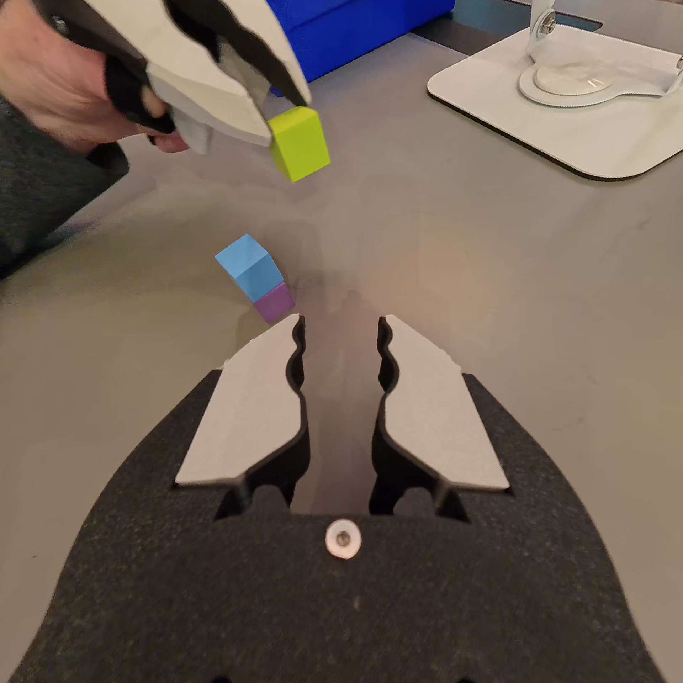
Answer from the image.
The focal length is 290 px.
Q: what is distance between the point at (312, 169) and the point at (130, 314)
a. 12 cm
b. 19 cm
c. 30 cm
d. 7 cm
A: b
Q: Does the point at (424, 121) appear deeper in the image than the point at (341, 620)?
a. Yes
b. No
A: a
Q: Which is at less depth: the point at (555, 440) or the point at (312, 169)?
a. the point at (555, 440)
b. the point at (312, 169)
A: a
